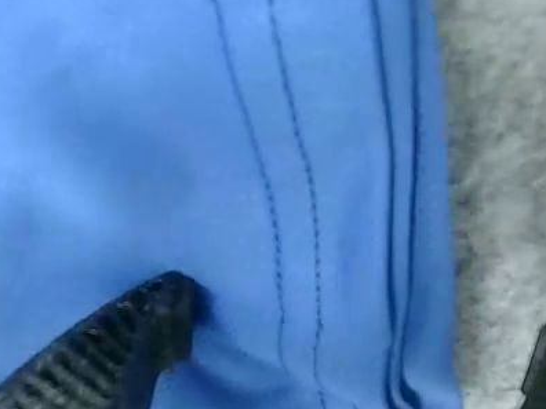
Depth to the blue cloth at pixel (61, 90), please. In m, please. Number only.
0.103

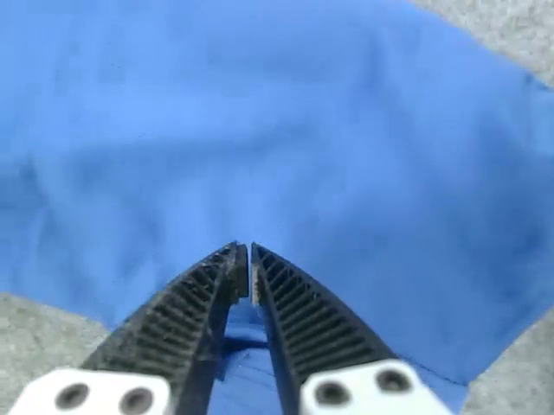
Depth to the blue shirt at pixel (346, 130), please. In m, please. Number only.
0.147

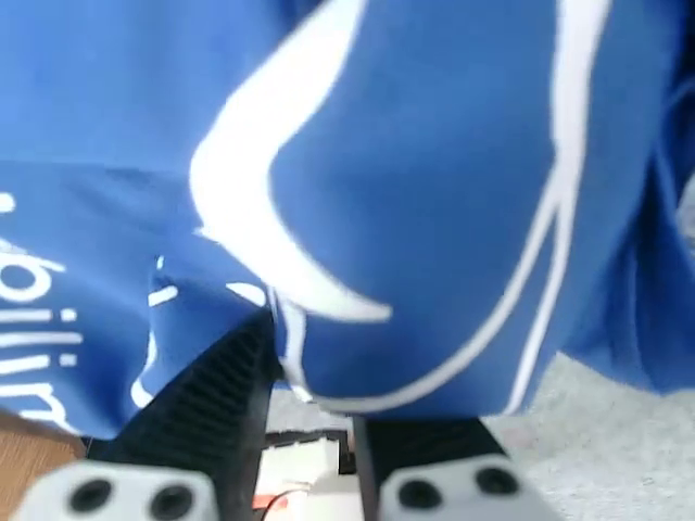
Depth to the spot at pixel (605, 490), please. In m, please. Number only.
0.292

